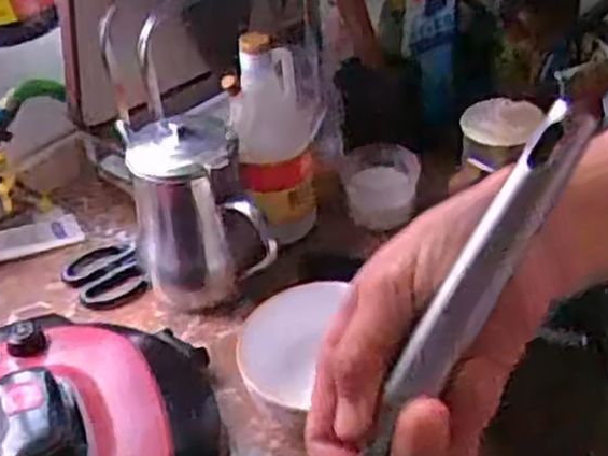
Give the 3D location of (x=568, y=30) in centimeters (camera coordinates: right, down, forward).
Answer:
(29.0, -21.6, 92.9)

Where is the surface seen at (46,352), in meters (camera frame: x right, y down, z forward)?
(-0.206, 0.099, 0.678)

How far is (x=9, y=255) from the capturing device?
87.8cm

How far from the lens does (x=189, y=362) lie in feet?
2.380

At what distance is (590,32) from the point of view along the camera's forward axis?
93.6cm

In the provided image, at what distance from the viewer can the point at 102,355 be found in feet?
2.247

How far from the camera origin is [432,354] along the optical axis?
294mm

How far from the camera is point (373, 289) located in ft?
1.006

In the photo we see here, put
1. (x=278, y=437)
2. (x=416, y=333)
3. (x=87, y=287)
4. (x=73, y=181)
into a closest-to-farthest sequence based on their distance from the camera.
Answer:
(x=416, y=333)
(x=278, y=437)
(x=87, y=287)
(x=73, y=181)

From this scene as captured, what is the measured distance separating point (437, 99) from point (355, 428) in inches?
30.42

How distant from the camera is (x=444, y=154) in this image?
3.501 feet

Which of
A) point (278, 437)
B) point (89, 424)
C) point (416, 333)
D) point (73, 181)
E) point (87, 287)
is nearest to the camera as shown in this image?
point (416, 333)

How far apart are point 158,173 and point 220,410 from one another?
207mm

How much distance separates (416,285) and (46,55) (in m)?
0.718

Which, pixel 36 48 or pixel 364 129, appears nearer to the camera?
pixel 36 48

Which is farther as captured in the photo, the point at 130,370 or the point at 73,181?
the point at 73,181

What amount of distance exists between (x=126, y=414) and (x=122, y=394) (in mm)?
21

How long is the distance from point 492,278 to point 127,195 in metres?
0.739

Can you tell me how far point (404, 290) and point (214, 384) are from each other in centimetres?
45.3

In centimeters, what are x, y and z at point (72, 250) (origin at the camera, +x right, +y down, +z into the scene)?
(-24.6, 2.3, 90.1)

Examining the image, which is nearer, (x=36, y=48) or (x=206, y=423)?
(x=206, y=423)

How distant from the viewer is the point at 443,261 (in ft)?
0.994

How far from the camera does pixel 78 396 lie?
25.19 inches
